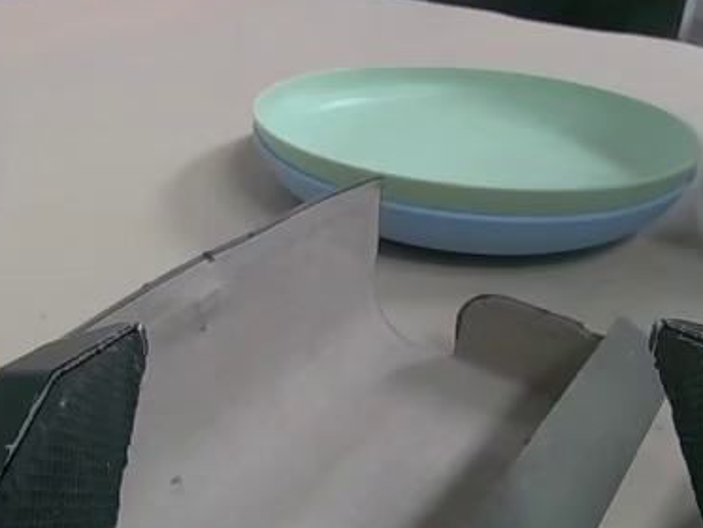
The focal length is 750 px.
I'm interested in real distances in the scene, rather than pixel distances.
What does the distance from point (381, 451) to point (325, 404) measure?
0.022 metres

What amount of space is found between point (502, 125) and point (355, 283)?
8.20 inches

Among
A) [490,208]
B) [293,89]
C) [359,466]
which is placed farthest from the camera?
[293,89]

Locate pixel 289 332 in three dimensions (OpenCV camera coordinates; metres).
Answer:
(-0.017, 0.018, 0.198)

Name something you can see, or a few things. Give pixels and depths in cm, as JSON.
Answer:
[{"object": "round light blue plastic plate", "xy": [485, 225], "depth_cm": 25.7}]

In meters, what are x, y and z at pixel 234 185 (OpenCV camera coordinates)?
(-0.054, -0.036, 0.343)

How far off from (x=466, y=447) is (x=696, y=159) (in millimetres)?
152

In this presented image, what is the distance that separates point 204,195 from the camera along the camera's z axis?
33.2 cm

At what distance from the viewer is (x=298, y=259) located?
0.623ft

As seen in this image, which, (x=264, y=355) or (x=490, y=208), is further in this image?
(x=490, y=208)

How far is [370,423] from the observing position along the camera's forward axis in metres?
0.197

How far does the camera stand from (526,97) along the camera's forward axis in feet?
1.301

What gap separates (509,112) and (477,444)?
246 millimetres

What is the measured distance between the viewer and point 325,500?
0.172m

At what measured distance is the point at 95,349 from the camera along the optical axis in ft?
0.283

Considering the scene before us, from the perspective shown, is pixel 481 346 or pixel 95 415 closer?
pixel 95 415

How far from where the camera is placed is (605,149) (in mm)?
347

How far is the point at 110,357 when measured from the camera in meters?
0.090
